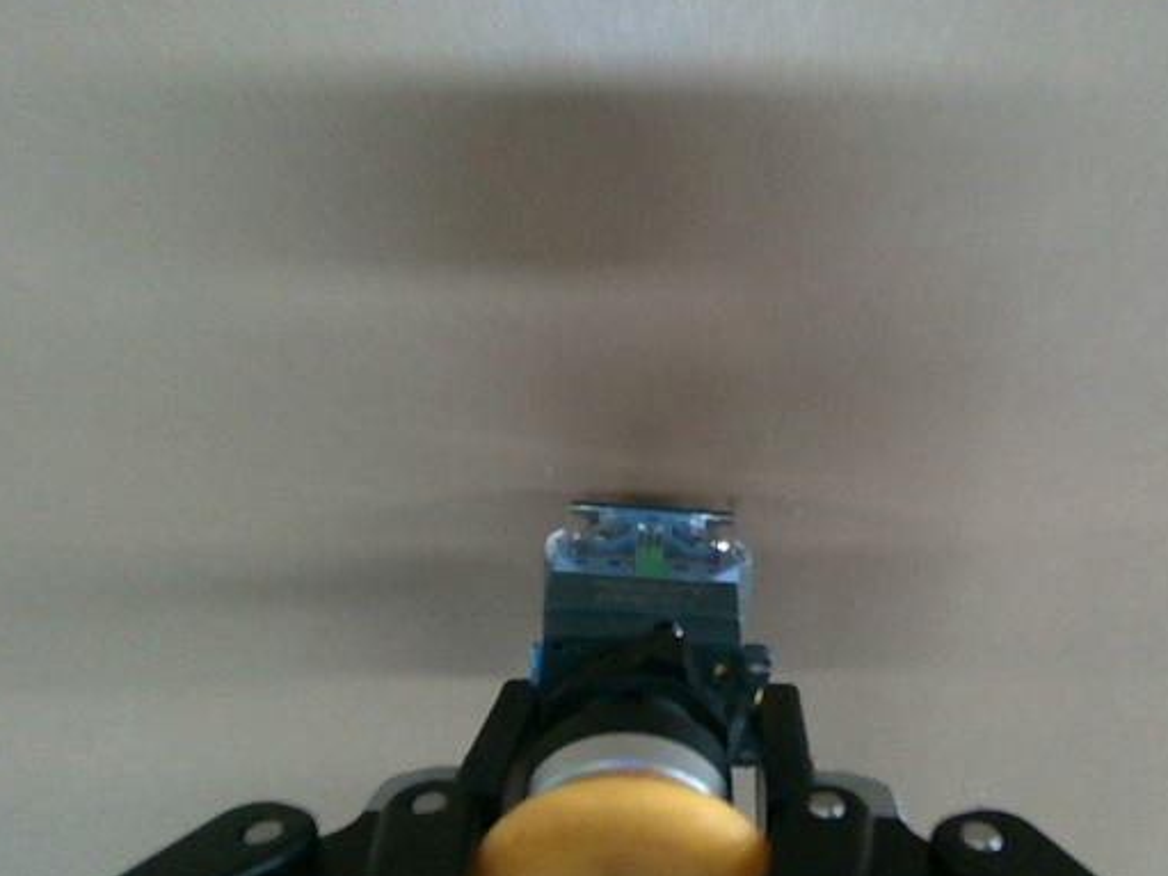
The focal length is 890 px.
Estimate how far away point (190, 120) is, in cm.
15.0
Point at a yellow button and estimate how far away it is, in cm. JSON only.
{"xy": [613, 867], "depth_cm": 10.3}
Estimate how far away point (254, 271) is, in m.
0.160
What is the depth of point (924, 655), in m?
0.202
